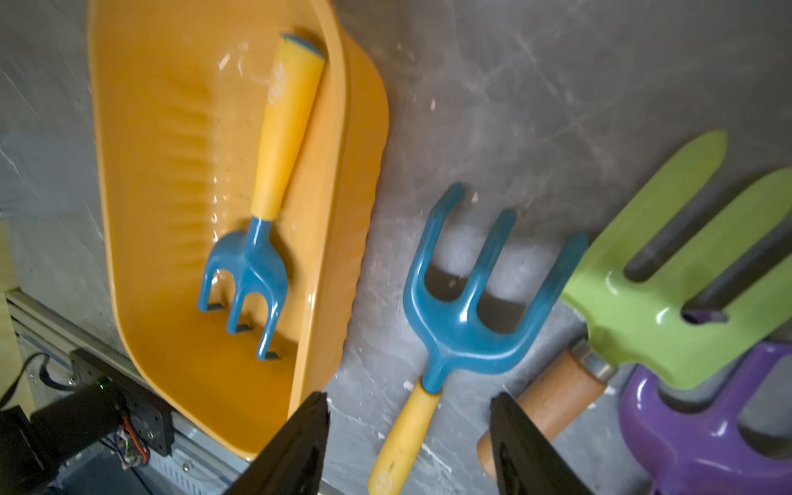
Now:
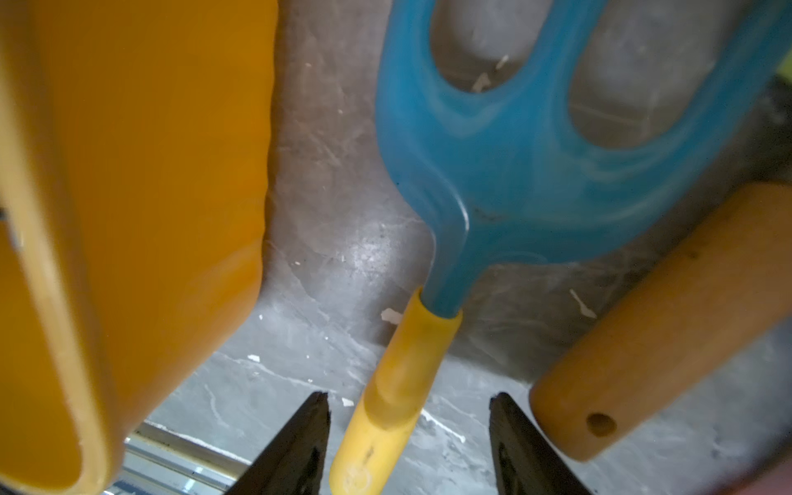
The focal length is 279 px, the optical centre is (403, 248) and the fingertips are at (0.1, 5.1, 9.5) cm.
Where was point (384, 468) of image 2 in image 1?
[400, 477]
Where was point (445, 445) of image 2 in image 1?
[439, 473]
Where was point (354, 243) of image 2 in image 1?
[390, 344]
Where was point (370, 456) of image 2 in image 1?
[392, 467]
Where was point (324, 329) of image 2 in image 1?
[371, 388]
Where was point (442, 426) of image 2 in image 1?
[437, 459]
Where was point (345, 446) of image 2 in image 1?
[378, 463]
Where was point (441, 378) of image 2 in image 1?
[435, 427]
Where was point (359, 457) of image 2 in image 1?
[386, 468]
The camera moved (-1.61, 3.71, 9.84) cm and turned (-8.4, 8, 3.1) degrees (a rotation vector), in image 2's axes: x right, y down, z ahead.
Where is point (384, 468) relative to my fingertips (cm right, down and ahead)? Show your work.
In image 1: (400, 477)
Lens distortion: small, but non-square pixels can throw off triangulation
Estimated depth: about 10.7 cm
Right of the camera: about -0.8 cm
Down from the camera: about 7.9 cm
From the fingertips = (right, down, depth) - fingertips = (-0.8, 7.9, 10.7) - (0.1, 5.1, 9.5) = (-0.9, 2.8, 1.2) cm
Would the fingertips close on that exact spot? no
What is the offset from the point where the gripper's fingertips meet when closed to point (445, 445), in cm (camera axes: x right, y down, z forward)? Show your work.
In image 1: (439, 473)
Lens distortion: small
Corrected for the turn = (439, 473) rotated by (8.4, -8, -3.1) degrees = (408, 409)
Shift in x = 408 - 445 = -37 px
Pixels from centre = 408 - 403 = 5 px
Depth = (focal length * move right - pixels from centre * move ahead) / shift = (279 * (-1.61) - 5 * 9.84) / (-37) = (-449.19 - 49.2) / (-37) = -498.39 / (-37) = 13.5 cm
Right of the camera: about 2.0 cm
Down from the camera: about 8.9 cm
From the fingertips = (right, down, depth) - fingertips = (2.0, 8.9, 13.5) - (0.1, 5.1, 9.5) = (1.9, 3.8, 4.0) cm
Would the fingertips close on that exact spot? no
